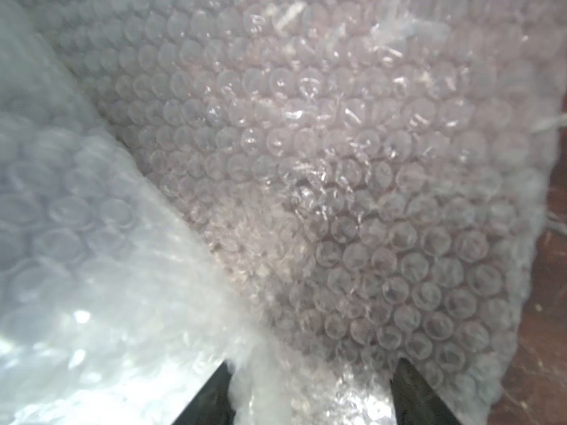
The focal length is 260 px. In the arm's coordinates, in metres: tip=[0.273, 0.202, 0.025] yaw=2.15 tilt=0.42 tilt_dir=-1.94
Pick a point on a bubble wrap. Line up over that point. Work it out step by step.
Bubble wrap: pixel (330, 132)
Where the gripper would land: (323, 353)
Error right in the image ≈ 0.003 m
Error up in the image ≈ 0.082 m
Image right, in the arm's axes = (cos(yaw), sin(yaw)) = (cos(2.15), sin(2.15)) = (-0.547, 0.837)
Image up, in the arm's axes = (-sin(yaw), cos(yaw)) = (-0.837, -0.547)
Move = error right × image right + error up × image up = 0.003 × (-0.547, 0.837) + 0.082 × (-0.837, -0.547) = (-0.070, -0.042) m
Goal = tip + move = (0.273, 0.202) + (-0.070, -0.042) = (0.203, 0.160) m
Length of the move = √((-0.070)² + (-0.042)²) = 0.082 m
Lined up already (within 0.02 m)? 0.082 ≥ 0.02, so no
